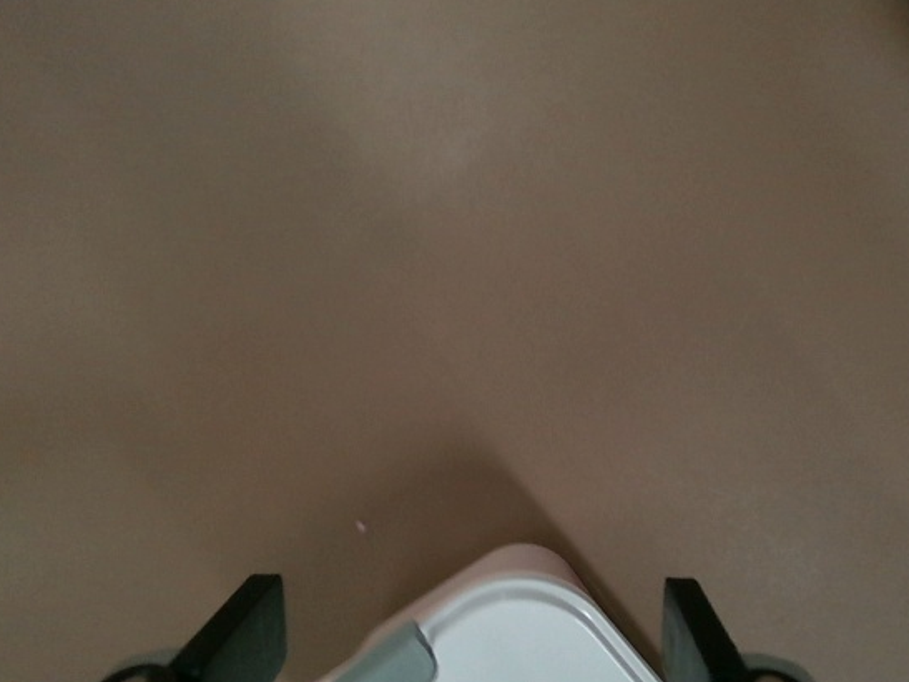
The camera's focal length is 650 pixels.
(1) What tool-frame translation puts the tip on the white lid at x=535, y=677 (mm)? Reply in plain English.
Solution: Estimate: 23 mm to the right, 130 mm down and 187 mm forward.
